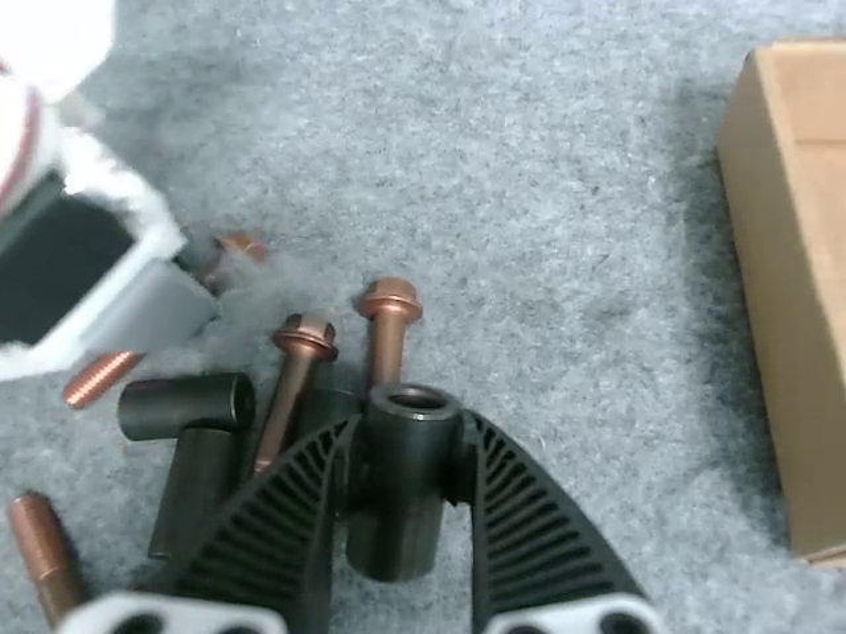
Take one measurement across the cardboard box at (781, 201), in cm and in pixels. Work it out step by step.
Physical size ≈ 13.2 cm
Opposite edges: (781, 42), (781, 482)
Size in pixels = 482 - 42 = 440 px
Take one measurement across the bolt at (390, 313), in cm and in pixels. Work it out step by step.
Physical size ≈ 3.0 cm
Opposite edges: (384, 277), (400, 372)
Size in pixels = √((400 - 384)² + (372 - 277)²) = 96 px
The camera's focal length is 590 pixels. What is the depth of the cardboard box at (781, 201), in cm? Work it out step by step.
Distance = focal length · physical size / size in pixels = 590 · 13.2 / 440 = 17.7 cm
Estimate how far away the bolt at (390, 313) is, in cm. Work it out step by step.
Distance = focal length · physical size / size in pixels = 590 · 3.0 / 96 = 18.4 cm
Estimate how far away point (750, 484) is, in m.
0.16
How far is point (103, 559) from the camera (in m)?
0.16
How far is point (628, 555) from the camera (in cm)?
15.1
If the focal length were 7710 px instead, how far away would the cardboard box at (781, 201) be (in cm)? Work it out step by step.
Distance = focal length · physical size / size in pixels = 7710 · 13.2 / 440 = 231.3 cm
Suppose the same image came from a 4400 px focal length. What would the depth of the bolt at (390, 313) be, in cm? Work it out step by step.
Distance = focal length · physical size / size in pixels = 4400 · 3.0 / 96 = 137.5 cm
